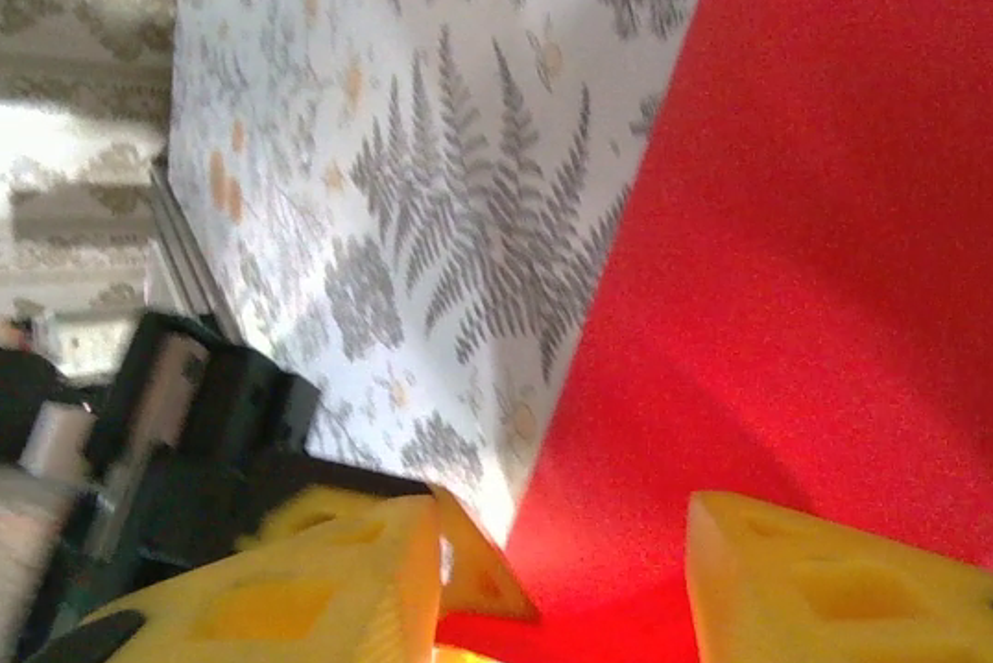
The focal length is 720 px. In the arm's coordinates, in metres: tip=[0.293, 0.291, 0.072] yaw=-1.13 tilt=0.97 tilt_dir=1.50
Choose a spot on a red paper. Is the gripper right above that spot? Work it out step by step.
Red paper: at (864, 181)
Where the gripper would land: (817, 444)
Gap right in the picture ≈ 0.010 m
Gap up in the picture ≈ 0.046 m
Picture right, in the arm's axes = (cos(yaw), sin(yaw)) = (cos(-1.13), sin(-1.13)) = (0.427, -0.904)
Picture up, in the arm's axes = (-sin(yaw), cos(yaw)) = (0.904, 0.427)
Move = gap right × picture right + gap up × picture up = 0.010 × (0.427, -0.904) + 0.046 × (0.904, 0.427) = (0.046, 0.011) m
Target = tip + move = (0.293, 0.291) + (0.046, 0.011) = (0.339, 0.302) m
Length of the move = √(0.046² + 0.011²) = 0.047 m
Lined up (within 0.02 m)? 0.047 ≥ 0.02, so no
